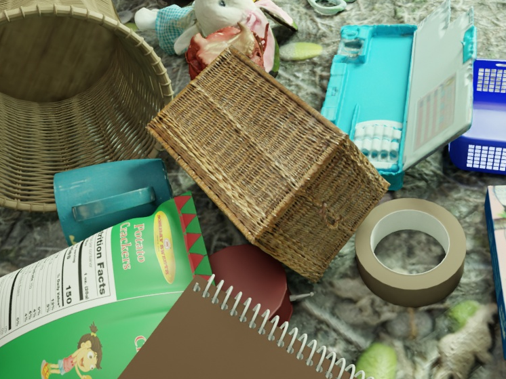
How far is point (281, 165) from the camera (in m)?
0.506
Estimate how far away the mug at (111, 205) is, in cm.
59.2
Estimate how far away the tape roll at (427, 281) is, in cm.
54.5
